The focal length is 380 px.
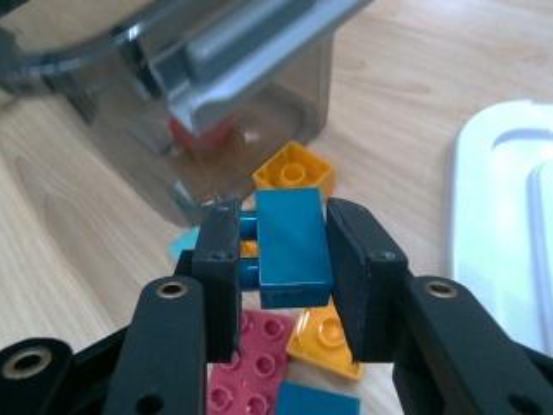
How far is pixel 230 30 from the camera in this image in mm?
125

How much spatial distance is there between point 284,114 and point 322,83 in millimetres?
30

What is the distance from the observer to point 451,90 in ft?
0.805

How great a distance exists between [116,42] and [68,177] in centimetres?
19.1

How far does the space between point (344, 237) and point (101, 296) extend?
16.8 cm

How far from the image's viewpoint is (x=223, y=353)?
0.077 meters

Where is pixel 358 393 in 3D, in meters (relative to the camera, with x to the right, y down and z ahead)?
(0.034, 0.078, 0.159)

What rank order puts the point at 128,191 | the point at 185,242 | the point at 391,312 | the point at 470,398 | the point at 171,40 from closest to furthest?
the point at 470,398
the point at 391,312
the point at 171,40
the point at 185,242
the point at 128,191

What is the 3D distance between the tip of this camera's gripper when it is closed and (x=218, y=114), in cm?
4.0

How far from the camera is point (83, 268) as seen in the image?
214 millimetres

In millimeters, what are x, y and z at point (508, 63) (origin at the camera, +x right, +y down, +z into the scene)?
(150, -93, 251)

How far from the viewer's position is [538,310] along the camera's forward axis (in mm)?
162

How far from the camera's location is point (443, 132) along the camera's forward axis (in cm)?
22.8

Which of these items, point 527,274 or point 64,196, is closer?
point 527,274

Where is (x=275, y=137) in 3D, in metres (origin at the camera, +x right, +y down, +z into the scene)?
(-0.001, -0.038, 0.206)

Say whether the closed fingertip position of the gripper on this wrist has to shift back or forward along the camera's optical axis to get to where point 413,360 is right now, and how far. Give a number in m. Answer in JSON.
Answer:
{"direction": "back", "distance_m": 0.042}

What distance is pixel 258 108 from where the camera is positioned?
6.99 inches

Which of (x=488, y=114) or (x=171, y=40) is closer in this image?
(x=171, y=40)

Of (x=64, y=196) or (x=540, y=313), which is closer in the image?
(x=540, y=313)

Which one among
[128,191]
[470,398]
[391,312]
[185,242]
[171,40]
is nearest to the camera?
[470,398]

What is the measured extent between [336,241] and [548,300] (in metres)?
0.126

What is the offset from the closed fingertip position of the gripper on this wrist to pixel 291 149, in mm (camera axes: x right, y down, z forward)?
(6, -39, 98)

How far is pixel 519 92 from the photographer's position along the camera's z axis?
0.235 metres

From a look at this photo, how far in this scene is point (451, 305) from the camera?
6.7 cm

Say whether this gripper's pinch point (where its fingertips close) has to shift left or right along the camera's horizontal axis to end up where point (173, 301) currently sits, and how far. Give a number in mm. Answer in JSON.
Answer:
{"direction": "left", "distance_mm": 20}

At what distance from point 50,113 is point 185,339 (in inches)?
12.61

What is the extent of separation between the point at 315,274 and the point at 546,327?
122 millimetres
